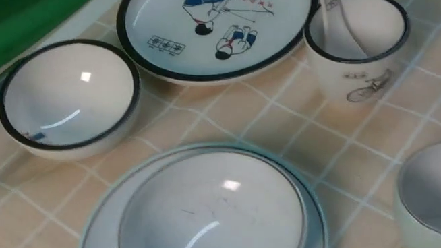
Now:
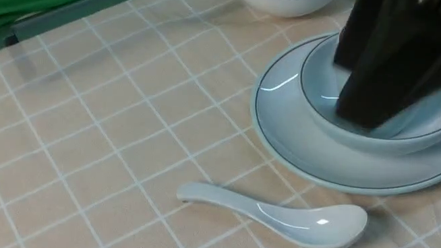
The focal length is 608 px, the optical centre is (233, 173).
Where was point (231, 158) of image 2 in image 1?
out of view
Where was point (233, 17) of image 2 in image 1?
[33, 166]
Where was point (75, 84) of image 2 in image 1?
out of view
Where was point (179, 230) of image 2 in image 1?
out of view
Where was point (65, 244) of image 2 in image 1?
out of view
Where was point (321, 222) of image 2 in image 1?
out of view
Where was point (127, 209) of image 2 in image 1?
out of view
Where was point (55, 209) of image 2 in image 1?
out of view
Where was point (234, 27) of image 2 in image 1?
[37, 179]
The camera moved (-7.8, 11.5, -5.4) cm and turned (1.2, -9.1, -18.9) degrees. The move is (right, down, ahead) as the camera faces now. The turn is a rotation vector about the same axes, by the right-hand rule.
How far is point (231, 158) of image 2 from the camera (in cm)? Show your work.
Match in image 1: out of view, so can't triangulate
Estimated depth ≈ 48.2 cm
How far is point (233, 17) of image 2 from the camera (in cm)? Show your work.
Match in image 1: (33, 166)
Lens distortion: small
Corrected for the turn = (33, 166) rotated by (-1.2, 9.1, 18.9) degrees = (144, 132)
Disparity in y = 132 - 17 = 115 px
Pixels from centre = 132 - 173 = -41 px
Depth = (focal length × move down - pixels from centre × move ahead) / disparity = (608 × 11.5 - (-41) × (-5.4)) / 115 = (6992 - 221.4) / 115 = 6770.6 / 115 = 58.9 cm
